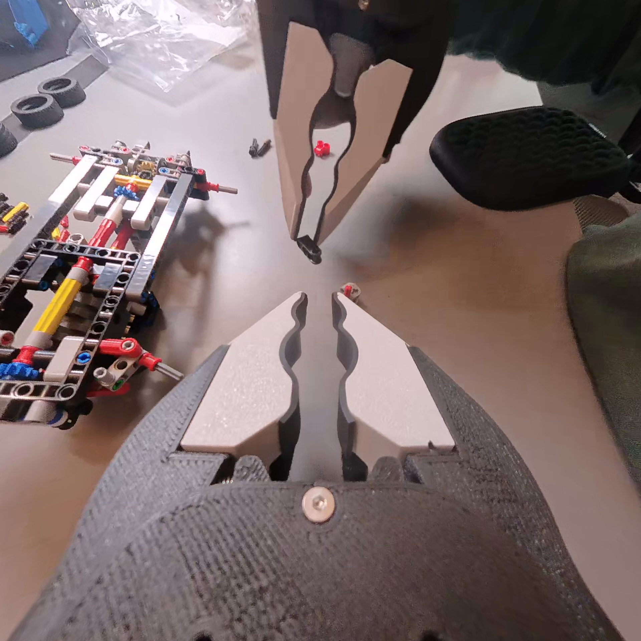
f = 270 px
Is the small red lego bush at (x=322, y=148) at less than 27 inches from the camera?

Yes.

What distance separates the beige table at (x=451, y=347) from the camera, in inches?

7.3

Would you say the spot at (x=402, y=488) or the spot at (x=22, y=462) is farther from the camera?

spot at (x=22, y=462)

Does the gap between the lens and the spot at (x=386, y=92) exceed 2 inches?

Yes.

please estimate depth for the spot at (x=224, y=327)
(Unit: inches)

7.5

Which is at less depth: the spot at (x=271, y=416) or the spot at (x=602, y=377)?

spot at (x=271, y=416)

